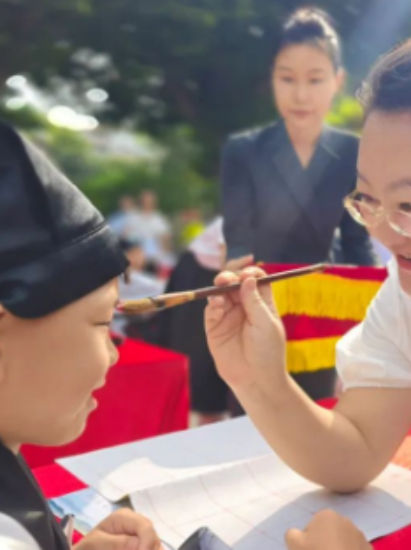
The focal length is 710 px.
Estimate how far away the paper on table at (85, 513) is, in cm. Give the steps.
Opposite edges: (48, 501), (121, 506)
True span ≈ 10.1 cm
Span in pixels = √((121 - 48)² + (506 - 501)²) = 73 px
Distance from the camera = focal length · true span / span in pixels = 710 · 10.1 / 73 = 98.2 cm
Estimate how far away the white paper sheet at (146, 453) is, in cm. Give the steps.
Opposite edges: (81, 481), (263, 438)
True span ≈ 30.8 cm
Span in pixels = √((263 - 81)² + (481 - 438)²) = 187 px
Distance from the camera = focal length · true span / span in pixels = 710 · 30.8 / 187 = 116.9 cm
